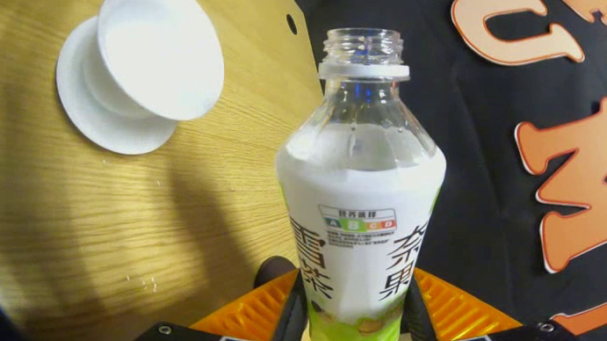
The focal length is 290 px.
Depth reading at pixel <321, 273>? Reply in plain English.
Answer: 88 millimetres or so.
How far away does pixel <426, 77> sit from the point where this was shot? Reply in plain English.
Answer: I'd say 515 millimetres.
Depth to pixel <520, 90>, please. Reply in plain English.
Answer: About 421 millimetres from the camera.
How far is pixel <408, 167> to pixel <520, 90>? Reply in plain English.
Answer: I'd say 565 millimetres.
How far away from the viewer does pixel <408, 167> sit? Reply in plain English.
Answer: I'd estimate 67 millimetres.
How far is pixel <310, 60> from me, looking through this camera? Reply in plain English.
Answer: 614 millimetres or so.
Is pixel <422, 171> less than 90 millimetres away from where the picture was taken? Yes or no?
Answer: yes
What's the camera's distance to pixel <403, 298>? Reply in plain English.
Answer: Roughly 103 millimetres from the viewpoint.
